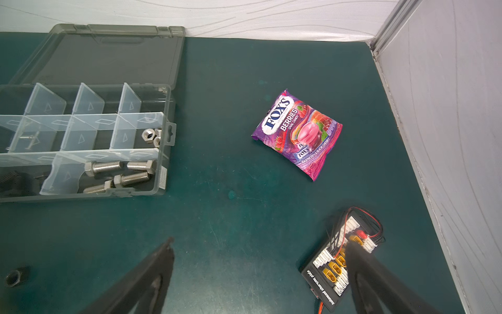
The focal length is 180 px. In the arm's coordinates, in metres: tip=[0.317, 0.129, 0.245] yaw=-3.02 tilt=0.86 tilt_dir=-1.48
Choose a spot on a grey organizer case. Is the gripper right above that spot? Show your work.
Grey organizer case: at (163, 163)
Where the gripper would land: (252, 236)
Gap right in the image ≈ -0.156 m
Gap up in the image ≈ 0.110 m
Image right, in the arm's axes = (cos(yaw), sin(yaw)) = (cos(-3.02), sin(-3.02)) = (-0.993, -0.121)
Image up, in the arm's axes = (-sin(yaw), cos(yaw)) = (0.121, -0.993)
Move = gap right * image right + gap up * image up = -0.156 * (-0.993, -0.121) + 0.110 * (0.121, -0.993) = (0.168, -0.090) m
New position = tip + move = (0.317, 0.129) + (0.168, -0.090) = (0.485, 0.039) m
Length of the move = sqrt(0.168^2 + (-0.090)^2) = 0.191 m
Lined up (within 0.02 m)? 0.191 >= 0.02, so no
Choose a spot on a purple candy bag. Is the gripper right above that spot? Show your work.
Purple candy bag: at (297, 133)
Where the gripper would land: (252, 236)
Gap right in the image ≈ 0.086 m
Gap up in the image ≈ 0.174 m
Image right, in the arm's axes = (cos(yaw), sin(yaw)) = (cos(-3.02), sin(-3.02)) = (-0.993, -0.121)
Image up, in the arm's axes = (-sin(yaw), cos(yaw)) = (0.121, -0.993)
Move = gap right * image right + gap up * image up = 0.086 * (-0.993, -0.121) + 0.174 * (0.121, -0.993) = (-0.064, -0.183) m
New position = tip + move = (0.317, 0.129) + (-0.064, -0.183) = (0.253, -0.054) m
Length of the move = sqrt((-0.064)^2 + (-0.183)^2) = 0.194 m
Lined up (within 0.02 m)? 0.194 >= 0.02, so no
